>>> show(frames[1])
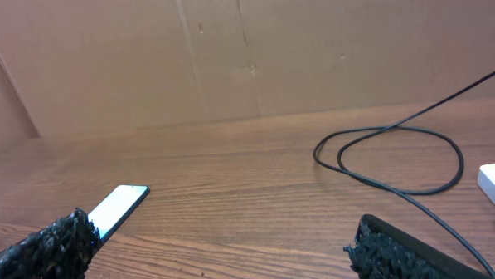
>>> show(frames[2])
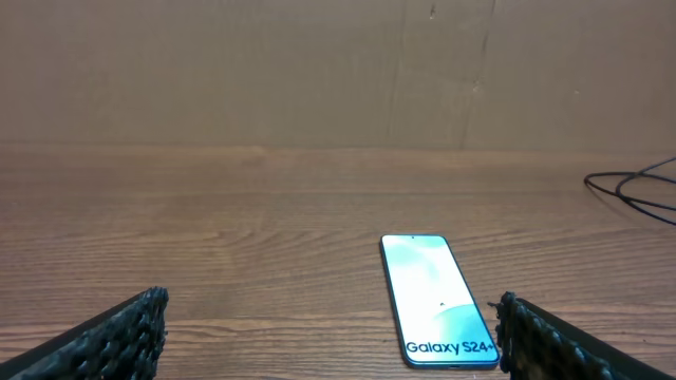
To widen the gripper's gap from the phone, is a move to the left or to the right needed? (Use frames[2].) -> left
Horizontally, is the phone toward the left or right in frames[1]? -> left
